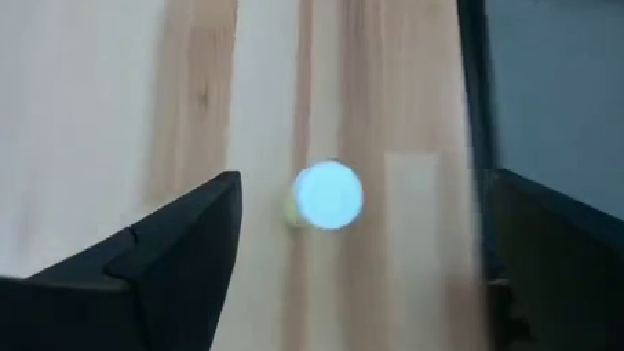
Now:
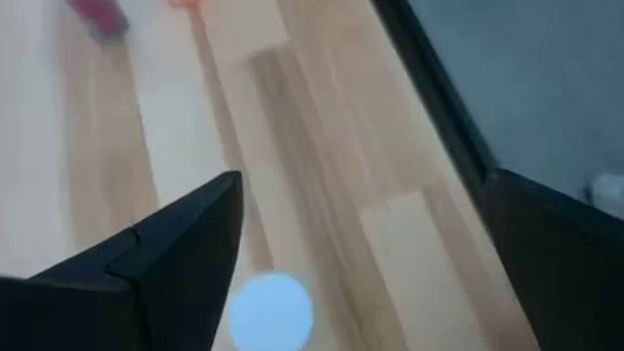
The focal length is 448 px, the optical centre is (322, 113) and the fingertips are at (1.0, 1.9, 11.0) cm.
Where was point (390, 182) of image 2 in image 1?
[418, 140]
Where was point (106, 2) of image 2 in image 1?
out of view
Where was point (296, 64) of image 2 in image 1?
[378, 13]
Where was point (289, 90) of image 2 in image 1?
[365, 32]
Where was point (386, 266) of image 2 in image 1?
[392, 201]
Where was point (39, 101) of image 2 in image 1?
out of view
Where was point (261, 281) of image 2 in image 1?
[327, 165]
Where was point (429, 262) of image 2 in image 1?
[423, 211]
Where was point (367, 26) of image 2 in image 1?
[445, 8]
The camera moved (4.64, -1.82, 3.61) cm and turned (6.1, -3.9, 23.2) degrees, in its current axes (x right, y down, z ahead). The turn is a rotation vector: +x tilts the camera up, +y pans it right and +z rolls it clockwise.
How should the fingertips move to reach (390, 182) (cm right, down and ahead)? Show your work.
Match in image 1: (418, 140)
Lens distortion: small
Without the rotation = (418, 140) rotated by (-6.1, 3.9, -23.2) degrees = (463, 140)
Disparity in x = 463 − 390 = 73 px
Pixels from centre = 463 − 322 = 141 px
Depth = (focal length × move right − pixels from centre × move ahead) ÷ disparity = (448 × 4.64 − 141 × 3.61) ÷ 73 = (2078.72 − 509.01) ÷ 73 = 1569.71 ÷ 73 = 21.5 cm
Right of the camera = (x − centre x) × depth ÷ focal length = (390 − 322) × 21.5 ÷ 448 = 3.3 cm
Down from the camera = (y − centre y) × depth ÷ focal length = (182 − 113) × 21.5 ÷ 448 = 3.3 cm
Offset = (right, down, depth) − fingertips = (3.3, 3.3, 21.5) − (1.0, 1.9, 11.0) = (2.3, 1.4, 10.5) cm
Between the fingers? no
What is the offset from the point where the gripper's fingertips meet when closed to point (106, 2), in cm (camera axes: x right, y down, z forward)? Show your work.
Match in image 1: out of view, so can't triangulate
Depth ≈ 23.2 cm
Right of the camera = (x − centre x) × depth ÷ focal length = (106 − 322) × 23.2 ÷ 448 = -11.2 cm
Down from the camera = (y − centre y) × depth ÷ focal length = (2 − 113) × 23.2 ÷ 448 = -5.7 cm
Offset = (right, down, depth) − fingertips = (-11.2, -5.7, 23.2) − (1.0, 1.9, 11.0) = (-12.2, -7.6, 12.2) cm
Between the fingers? no
